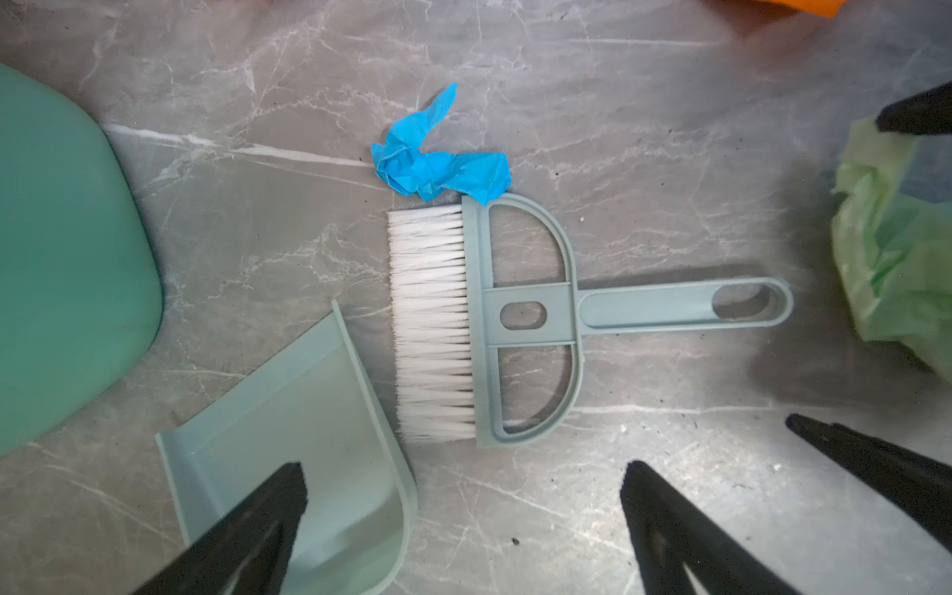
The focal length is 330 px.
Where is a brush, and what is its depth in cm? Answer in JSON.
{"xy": [531, 313], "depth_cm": 15.6}
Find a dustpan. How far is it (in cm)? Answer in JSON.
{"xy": [308, 412], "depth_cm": 17.7}
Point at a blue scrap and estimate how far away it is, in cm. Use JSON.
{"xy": [437, 167], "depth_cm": 16.5}
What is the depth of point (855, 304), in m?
0.121
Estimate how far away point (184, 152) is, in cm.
20.2
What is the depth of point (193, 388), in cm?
19.3
